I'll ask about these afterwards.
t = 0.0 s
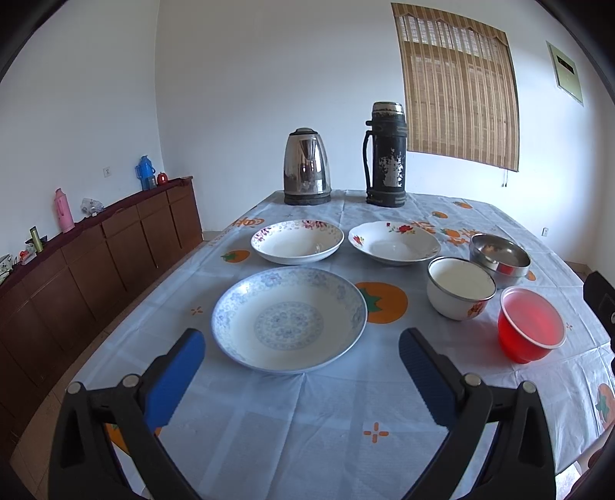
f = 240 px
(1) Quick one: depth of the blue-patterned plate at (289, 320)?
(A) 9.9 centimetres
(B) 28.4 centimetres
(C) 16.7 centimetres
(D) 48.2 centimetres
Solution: (B) 28.4 centimetres
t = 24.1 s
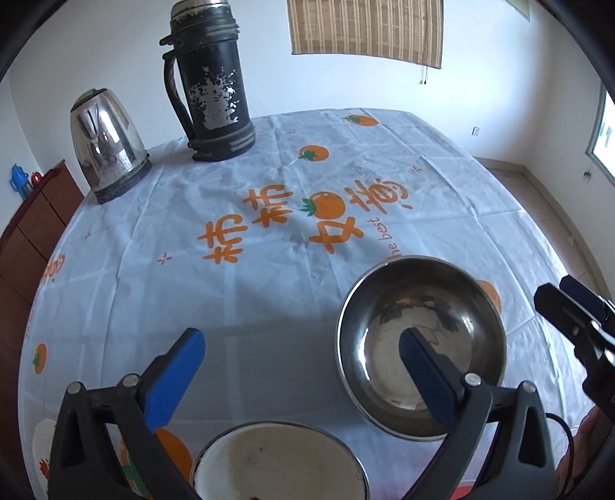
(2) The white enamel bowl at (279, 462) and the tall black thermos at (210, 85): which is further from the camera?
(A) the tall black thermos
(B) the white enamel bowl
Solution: (A) the tall black thermos
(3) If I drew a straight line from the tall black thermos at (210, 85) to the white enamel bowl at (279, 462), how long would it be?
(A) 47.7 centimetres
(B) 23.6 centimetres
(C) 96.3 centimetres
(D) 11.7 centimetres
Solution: (A) 47.7 centimetres
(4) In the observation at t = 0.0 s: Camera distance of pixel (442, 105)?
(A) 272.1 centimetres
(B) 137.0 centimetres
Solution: (B) 137.0 centimetres
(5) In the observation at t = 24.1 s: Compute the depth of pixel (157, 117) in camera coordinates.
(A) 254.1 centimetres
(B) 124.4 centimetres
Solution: (B) 124.4 centimetres
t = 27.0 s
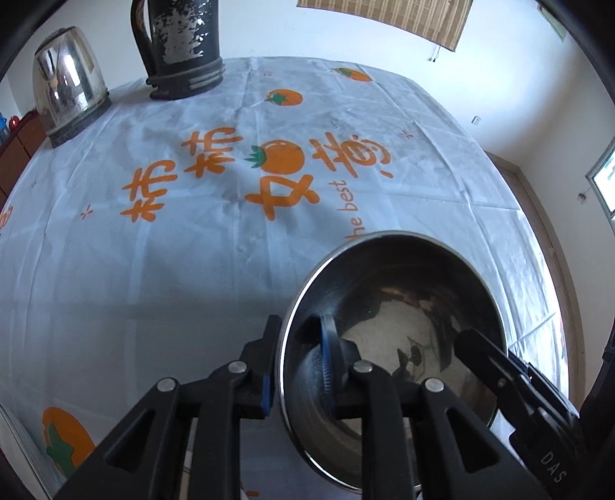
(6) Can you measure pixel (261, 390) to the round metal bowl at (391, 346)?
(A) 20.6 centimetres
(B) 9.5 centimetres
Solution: (B) 9.5 centimetres
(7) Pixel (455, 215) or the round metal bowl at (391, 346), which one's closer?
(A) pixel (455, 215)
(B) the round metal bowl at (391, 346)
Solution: (B) the round metal bowl at (391, 346)
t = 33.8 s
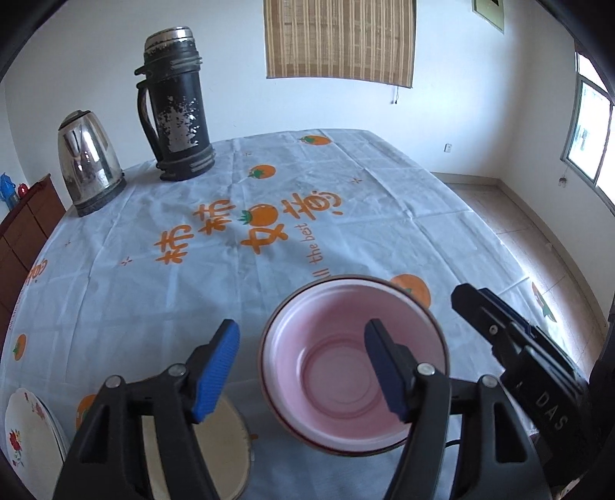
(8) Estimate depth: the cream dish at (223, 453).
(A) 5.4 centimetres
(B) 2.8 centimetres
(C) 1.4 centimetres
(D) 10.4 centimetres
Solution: (D) 10.4 centimetres
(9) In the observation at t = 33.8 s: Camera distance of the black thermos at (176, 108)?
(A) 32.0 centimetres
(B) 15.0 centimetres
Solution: (A) 32.0 centimetres
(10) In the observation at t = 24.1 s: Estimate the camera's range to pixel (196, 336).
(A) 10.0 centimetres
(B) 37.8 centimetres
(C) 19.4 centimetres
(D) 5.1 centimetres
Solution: (A) 10.0 centimetres
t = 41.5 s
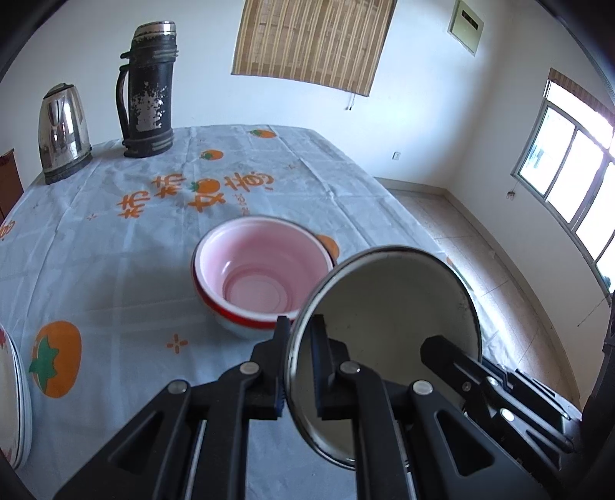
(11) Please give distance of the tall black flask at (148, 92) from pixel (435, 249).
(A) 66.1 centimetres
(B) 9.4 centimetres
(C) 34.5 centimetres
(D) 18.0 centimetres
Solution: (A) 66.1 centimetres
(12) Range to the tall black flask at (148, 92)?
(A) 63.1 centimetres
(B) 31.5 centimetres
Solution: (B) 31.5 centimetres
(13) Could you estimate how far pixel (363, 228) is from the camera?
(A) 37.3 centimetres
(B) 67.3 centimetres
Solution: (A) 37.3 centimetres
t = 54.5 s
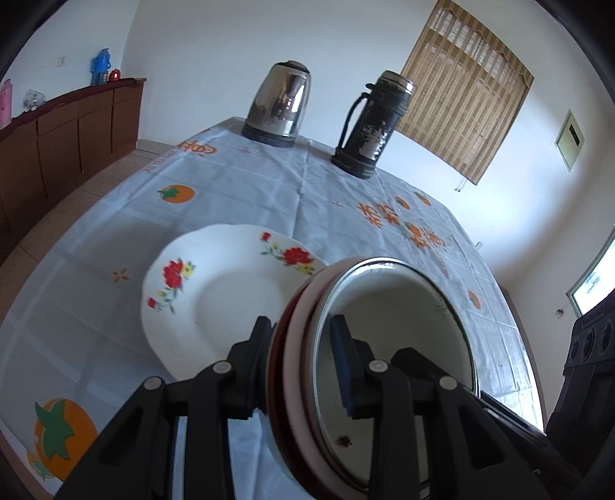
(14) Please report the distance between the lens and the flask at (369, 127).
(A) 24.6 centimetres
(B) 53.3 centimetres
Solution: (B) 53.3 centimetres
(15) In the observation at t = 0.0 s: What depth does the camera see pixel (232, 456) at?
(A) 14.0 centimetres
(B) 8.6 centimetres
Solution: (A) 14.0 centimetres
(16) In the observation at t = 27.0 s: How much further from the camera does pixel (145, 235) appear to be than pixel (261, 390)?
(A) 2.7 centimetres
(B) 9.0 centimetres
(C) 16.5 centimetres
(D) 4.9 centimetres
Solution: (B) 9.0 centimetres
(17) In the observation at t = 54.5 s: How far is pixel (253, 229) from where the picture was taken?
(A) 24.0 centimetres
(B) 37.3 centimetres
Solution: (A) 24.0 centimetres
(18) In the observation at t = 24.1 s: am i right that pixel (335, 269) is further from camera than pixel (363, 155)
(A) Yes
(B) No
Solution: (B) No
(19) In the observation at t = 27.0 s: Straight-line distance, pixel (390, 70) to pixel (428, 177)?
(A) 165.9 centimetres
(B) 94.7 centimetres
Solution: (A) 165.9 centimetres
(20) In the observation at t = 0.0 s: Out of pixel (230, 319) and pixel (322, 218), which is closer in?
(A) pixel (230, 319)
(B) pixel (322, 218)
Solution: (A) pixel (230, 319)
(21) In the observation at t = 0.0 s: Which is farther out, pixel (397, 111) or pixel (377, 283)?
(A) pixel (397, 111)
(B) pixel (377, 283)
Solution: (A) pixel (397, 111)
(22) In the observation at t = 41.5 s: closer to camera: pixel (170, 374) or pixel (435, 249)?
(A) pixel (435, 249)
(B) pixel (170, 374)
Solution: (B) pixel (170, 374)
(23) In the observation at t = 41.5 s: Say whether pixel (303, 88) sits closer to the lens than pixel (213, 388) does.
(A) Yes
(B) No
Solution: (B) No
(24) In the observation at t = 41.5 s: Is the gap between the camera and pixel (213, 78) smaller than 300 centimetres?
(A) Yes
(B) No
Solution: (A) Yes
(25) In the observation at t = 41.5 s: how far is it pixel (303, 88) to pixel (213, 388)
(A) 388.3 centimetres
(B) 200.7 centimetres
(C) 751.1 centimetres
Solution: (B) 200.7 centimetres
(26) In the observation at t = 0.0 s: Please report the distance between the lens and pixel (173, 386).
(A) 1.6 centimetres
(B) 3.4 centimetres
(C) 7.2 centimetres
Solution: (C) 7.2 centimetres
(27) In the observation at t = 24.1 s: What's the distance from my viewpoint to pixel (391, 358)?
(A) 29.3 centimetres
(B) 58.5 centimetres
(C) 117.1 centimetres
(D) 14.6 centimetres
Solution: (D) 14.6 centimetres
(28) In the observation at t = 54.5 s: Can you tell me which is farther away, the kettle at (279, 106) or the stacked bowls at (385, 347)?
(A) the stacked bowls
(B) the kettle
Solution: (B) the kettle
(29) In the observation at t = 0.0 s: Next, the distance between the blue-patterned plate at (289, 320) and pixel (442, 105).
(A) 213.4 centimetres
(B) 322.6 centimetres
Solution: (A) 213.4 centimetres
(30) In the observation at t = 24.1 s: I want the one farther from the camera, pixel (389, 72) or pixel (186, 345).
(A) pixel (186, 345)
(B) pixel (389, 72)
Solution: (B) pixel (389, 72)
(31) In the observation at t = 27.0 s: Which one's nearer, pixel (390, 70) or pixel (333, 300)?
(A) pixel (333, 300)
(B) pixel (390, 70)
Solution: (A) pixel (333, 300)
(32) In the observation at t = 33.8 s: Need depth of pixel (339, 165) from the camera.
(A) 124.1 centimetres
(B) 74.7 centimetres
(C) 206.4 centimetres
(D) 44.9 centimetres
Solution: (D) 44.9 centimetres
